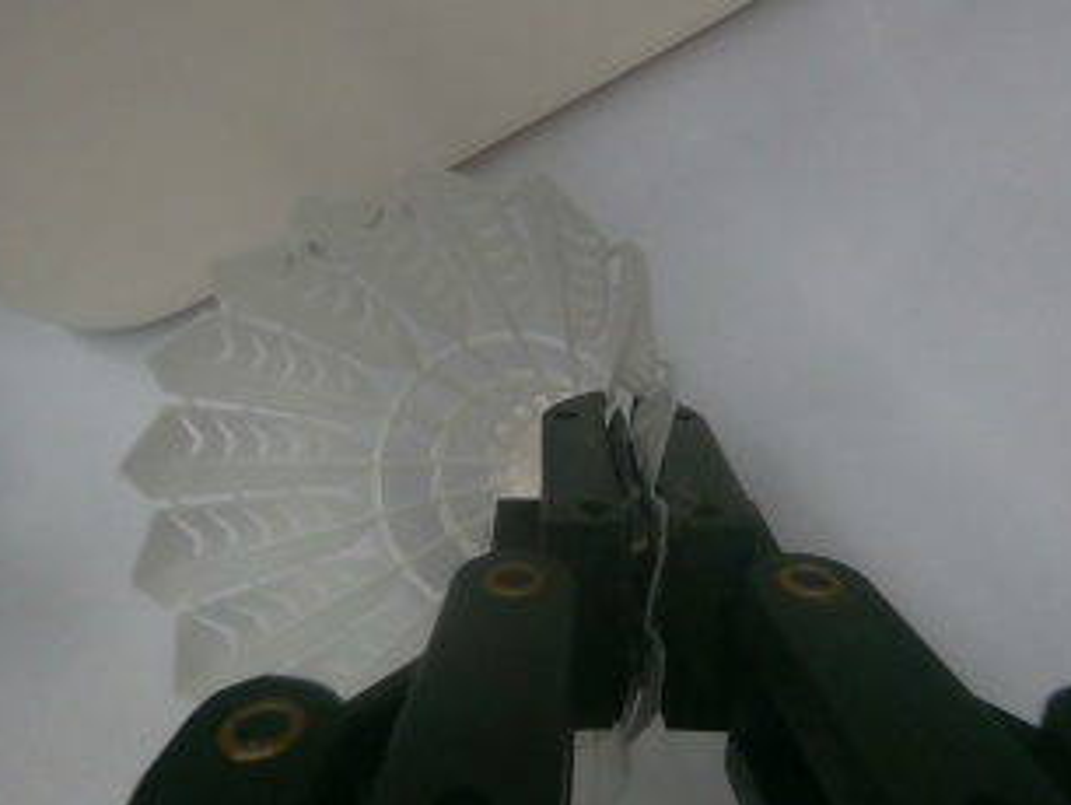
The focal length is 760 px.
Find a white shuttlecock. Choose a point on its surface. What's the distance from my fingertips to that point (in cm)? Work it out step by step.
Where the fingertips would meet: pixel (601, 463), depth ~ 11.2 cm
White shuttlecock: pixel (446, 309), depth ~ 16.0 cm
Forward = object depth - fingertip depth = 16.0 - 11.2 = 4.8 cm
Right of the fingertips ~ -2.9 cm
Down from the fingertips ~ -2.9 cm
Total distance = sqrt(forward**2 + right**2 + down**2) = sqrt(4.8**2 + (-2.9)**2 + (-2.9)**2) = 6.3 cm
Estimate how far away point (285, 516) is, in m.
0.14
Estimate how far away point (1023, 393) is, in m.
0.17
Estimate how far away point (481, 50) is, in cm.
15.0
